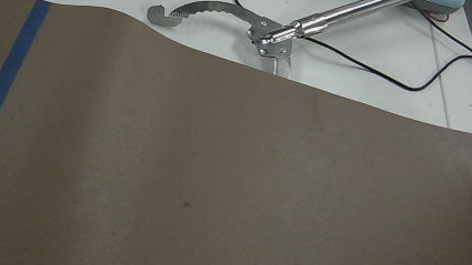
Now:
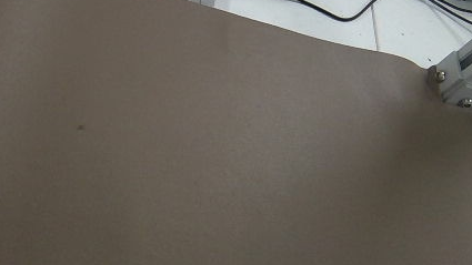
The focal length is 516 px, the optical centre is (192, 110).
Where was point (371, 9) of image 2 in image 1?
[439, 79]
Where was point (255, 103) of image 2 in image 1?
[349, 183]
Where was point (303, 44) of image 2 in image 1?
[391, 123]
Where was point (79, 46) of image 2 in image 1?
[182, 121]
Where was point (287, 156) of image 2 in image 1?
[383, 239]
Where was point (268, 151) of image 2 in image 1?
[364, 233]
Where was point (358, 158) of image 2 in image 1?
[452, 242]
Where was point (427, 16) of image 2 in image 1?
out of view
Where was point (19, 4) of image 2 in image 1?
[127, 79]
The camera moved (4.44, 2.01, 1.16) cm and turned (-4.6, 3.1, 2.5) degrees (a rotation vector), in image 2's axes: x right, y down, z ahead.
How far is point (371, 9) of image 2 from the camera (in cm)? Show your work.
Match in image 1: (439, 79)
Lens distortion: small
Corrected for the turn = (439, 79) rotated by (4.6, -3.1, -2.5) degrees = (405, 28)
Disparity in x = 405 - 371 = 34 px
Pixels from centre = 405 - 192 = 213 px
Depth = (focal length * move right - pixels from centre * move ahead) / disparity = (516 * 4.44 - 213 * 1.16) / 34 = (2291.04 - 247.08) / 34 = 2043.96 / 34 = 60.1 cm
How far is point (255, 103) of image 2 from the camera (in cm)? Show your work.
Match in image 1: (349, 183)
Lens distortion: small
Corrected for the turn = (349, 183) rotated by (4.6, -3.1, -2.5) degrees = (320, 134)
Disparity in x = 320 - 255 = 65 px
Pixels from centre = 320 - 192 = 128 px
Depth = (focal length * move right - pixels from centre * move ahead) / disparity = (516 * 4.44 - 128 * 1.16) / 65 = (2291.04 - 148.48) / 65 = 2142.56 / 65 = 33.0 cm
